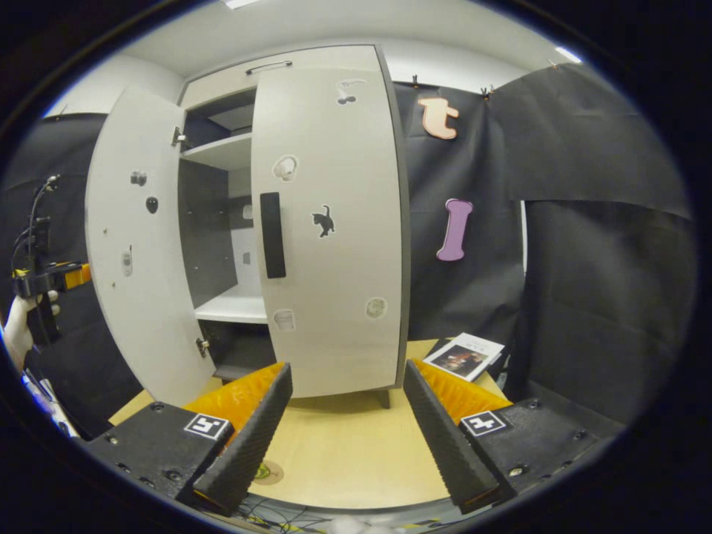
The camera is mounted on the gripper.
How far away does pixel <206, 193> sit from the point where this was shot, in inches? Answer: 21.0in
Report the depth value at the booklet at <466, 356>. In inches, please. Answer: 24.2in
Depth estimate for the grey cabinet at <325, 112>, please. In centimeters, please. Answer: 32.8cm
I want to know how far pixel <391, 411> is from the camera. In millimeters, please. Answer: 554mm
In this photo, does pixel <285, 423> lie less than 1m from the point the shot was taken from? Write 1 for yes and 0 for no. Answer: 1
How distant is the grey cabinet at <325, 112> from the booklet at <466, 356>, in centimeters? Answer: 77.3cm
